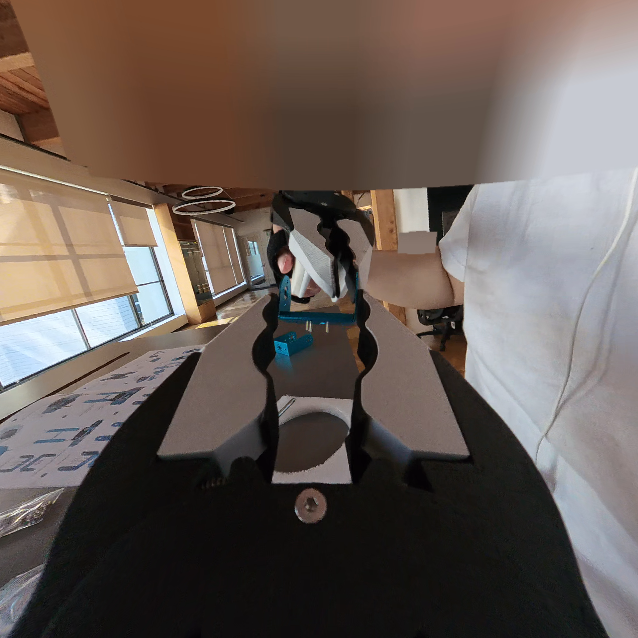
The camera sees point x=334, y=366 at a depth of 430 mm.
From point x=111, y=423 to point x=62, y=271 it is 4714 mm.
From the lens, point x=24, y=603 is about 153 mm away.
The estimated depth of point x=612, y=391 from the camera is 118 mm.
